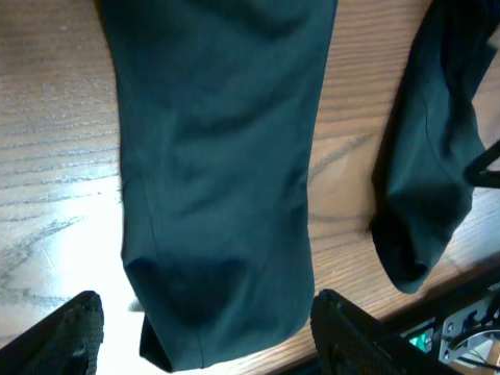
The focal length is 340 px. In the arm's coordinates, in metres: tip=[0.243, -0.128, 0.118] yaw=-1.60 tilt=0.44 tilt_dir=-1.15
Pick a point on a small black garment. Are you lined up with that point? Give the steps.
Small black garment: at (431, 146)
Where the gripper would land: (126, 191)
Gap right in the picture ≈ 0.256 m
Gap up in the picture ≈ 0.019 m
Picture right, in the arm's axes = (cos(yaw), sin(yaw)) = (cos(-1.60), sin(-1.60)) = (-0.029, -1.000)
Picture up, in the arm's axes = (-sin(yaw), cos(yaw)) = (1.000, -0.029)
Move = gap right * picture right + gap up * picture up = 0.256 * (-0.029, -1.000) + 0.019 * (1.000, -0.029) = (0.012, -0.257) m
New position = tip + move = (0.243, -0.128) + (0.012, -0.257) = (0.255, -0.385) m
Length of the move = sqrt(0.012^2 + (-0.257)^2) = 0.257 m
Lined up (within 0.02 m)? 0.257 >= 0.02, so no
